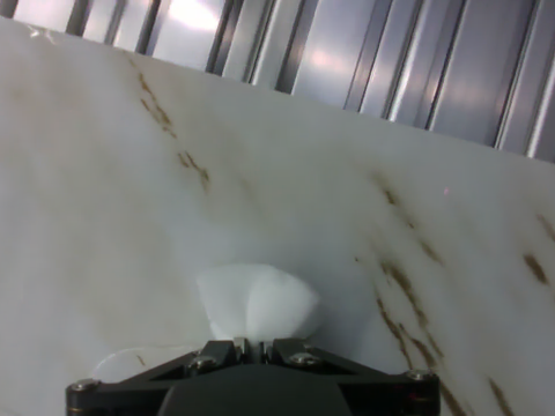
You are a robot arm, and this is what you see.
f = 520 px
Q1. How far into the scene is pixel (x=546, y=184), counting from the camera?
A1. 30 centimeters

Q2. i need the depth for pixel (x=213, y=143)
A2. 29 centimeters

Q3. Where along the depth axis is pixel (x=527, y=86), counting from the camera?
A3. 30 centimeters

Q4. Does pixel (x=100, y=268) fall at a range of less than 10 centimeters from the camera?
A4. no

